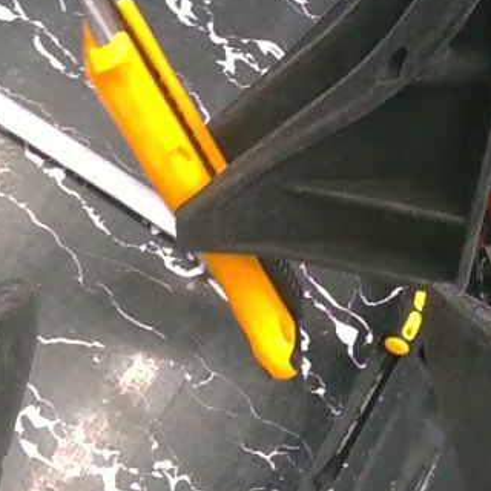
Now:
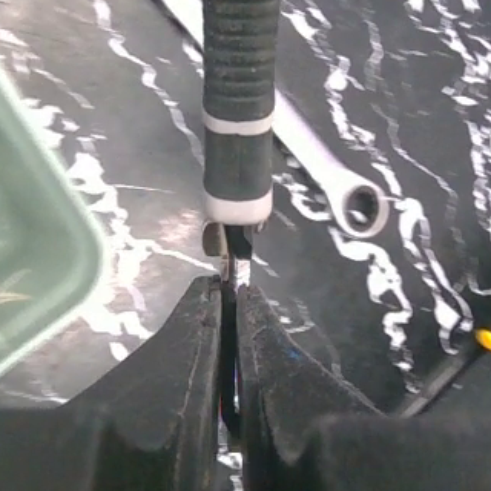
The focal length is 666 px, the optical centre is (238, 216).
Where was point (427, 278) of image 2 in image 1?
[317, 303]
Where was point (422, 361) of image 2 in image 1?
[337, 382]
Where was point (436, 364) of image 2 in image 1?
[352, 382]
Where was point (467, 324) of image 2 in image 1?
[369, 336]
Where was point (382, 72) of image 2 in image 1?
hidden
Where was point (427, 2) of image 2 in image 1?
[241, 63]
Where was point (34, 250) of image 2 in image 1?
out of view
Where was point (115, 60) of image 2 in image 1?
out of view
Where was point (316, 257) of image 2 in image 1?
[202, 309]
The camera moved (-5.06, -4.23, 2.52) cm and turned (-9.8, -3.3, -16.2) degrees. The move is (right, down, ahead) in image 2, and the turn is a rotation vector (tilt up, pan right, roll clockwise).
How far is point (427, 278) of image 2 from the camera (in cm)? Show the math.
Match in image 1: (317, 303)
Lens distortion: small
Without the rotation = (317, 303) rotated by (9.8, 3.3, 16.2) degrees = (343, 214)
Disparity in x = 343 - 427 = -84 px
Pixels from centre = 343 - 238 = 105 px
Depth = (focal length · move right - pixels from centre · move ahead) / disparity = (666 · (-5.06) - 105 · 2.52) / (-84) = (-3369.96 - 264.6) / (-84) = -3634.56 / (-84) = 43.3 cm
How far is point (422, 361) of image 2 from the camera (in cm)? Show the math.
Match in image 1: (337, 382)
Lens distortion: small
Without the rotation = (337, 382) rotated by (9.8, 3.3, 16.2) degrees = (339, 293)
Disparity in x = 339 - 422 = -83 px
Pixels from centre = 339 - 238 = 101 px
Depth = (focal length · move right - pixels from centre · move ahead) / disparity = (666 · (-5.06) - 101 · 2.52) / (-83) = (-3369.96 - 254.52) / (-83) = -3624.48 / (-83) = 43.7 cm
